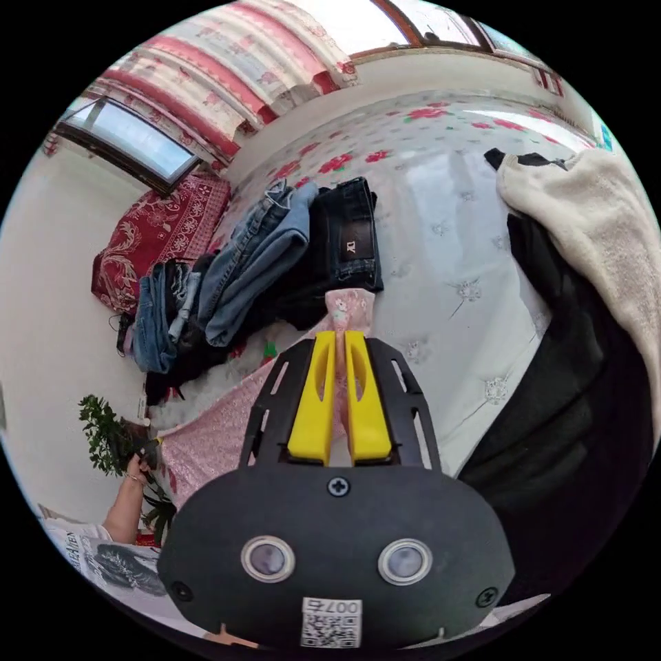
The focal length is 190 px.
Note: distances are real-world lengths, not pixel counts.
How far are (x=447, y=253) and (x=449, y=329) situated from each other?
0.136 metres

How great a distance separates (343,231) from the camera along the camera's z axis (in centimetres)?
32.1

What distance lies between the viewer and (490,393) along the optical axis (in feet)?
0.622

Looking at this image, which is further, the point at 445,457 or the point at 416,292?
the point at 416,292

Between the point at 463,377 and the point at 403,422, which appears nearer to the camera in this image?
the point at 403,422

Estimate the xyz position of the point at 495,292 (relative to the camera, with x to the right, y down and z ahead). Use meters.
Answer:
(0.238, -0.065, 0.216)

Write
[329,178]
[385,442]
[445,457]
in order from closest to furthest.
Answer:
[385,442] → [445,457] → [329,178]

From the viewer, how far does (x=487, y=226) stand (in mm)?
240

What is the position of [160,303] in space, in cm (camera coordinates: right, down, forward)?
(-48.9, -9.8, 41.6)

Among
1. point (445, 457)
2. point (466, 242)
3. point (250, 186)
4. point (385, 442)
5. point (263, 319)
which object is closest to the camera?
point (385, 442)

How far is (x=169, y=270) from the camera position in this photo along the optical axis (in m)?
0.455

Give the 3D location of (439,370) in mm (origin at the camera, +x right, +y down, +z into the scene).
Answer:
(145, 43, 234)

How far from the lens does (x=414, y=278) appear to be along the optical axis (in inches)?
11.39

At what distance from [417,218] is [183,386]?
90.0cm

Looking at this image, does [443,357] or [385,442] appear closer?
[385,442]

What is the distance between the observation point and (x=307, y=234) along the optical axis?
0.820 feet

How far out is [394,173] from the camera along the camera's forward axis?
0.385 meters

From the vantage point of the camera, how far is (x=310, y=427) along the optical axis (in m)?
0.067

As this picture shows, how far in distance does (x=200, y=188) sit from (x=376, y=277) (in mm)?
1438

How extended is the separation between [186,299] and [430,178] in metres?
0.739

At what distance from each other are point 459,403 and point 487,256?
23.2cm

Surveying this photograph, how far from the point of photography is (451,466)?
0.607 feet

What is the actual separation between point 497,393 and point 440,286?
0.574 feet
